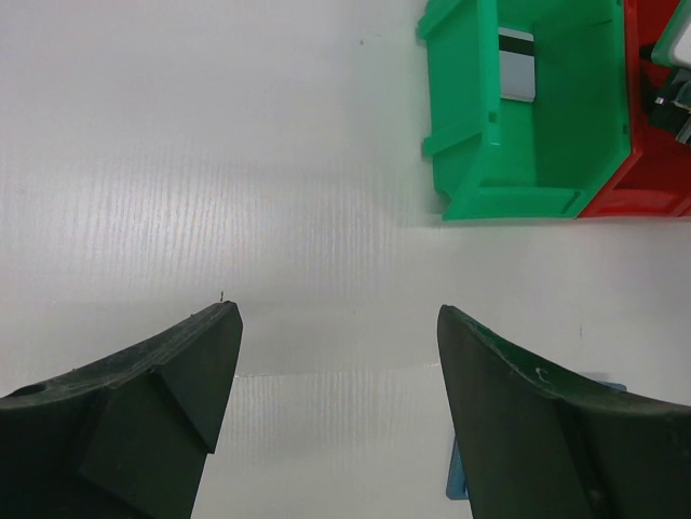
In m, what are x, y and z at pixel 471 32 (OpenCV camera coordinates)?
(0.074, -0.141, 0.257)

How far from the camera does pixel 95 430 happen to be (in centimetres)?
6.7

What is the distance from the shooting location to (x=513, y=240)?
347 mm

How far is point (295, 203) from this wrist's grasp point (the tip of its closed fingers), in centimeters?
15.0

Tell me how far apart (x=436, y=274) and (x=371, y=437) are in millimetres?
128

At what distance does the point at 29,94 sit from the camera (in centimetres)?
23.4

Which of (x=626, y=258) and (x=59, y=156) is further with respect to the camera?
(x=626, y=258)

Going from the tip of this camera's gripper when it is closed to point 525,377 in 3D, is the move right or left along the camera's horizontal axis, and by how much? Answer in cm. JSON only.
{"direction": "right", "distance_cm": 3.9}

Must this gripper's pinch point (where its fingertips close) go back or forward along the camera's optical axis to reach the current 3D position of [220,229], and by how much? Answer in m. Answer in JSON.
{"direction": "forward", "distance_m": 0.118}

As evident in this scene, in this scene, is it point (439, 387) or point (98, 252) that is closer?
point (98, 252)

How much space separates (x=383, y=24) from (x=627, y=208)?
243 millimetres

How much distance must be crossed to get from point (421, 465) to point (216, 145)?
0.881 feet

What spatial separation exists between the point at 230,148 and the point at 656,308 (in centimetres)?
41.5

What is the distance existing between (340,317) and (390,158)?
4.75 inches

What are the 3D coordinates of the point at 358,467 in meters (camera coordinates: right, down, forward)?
(0.006, 0.144, 0.297)

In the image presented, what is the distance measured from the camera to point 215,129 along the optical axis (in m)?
0.27

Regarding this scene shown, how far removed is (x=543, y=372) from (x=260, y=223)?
221 mm

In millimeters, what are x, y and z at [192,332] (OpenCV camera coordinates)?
(-41, 18, 110)

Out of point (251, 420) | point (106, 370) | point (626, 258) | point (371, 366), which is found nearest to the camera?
point (106, 370)

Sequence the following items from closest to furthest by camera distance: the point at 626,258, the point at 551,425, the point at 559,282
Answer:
the point at 551,425, the point at 559,282, the point at 626,258

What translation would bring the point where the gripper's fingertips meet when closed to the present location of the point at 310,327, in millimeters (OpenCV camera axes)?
(-22, 27, 137)

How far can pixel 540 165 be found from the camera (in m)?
0.34

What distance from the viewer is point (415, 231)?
0.32m

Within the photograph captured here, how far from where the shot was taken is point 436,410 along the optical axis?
0.32m

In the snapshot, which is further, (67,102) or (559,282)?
(559,282)

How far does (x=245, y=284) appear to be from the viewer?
273 millimetres

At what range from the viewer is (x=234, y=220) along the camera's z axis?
0.27m
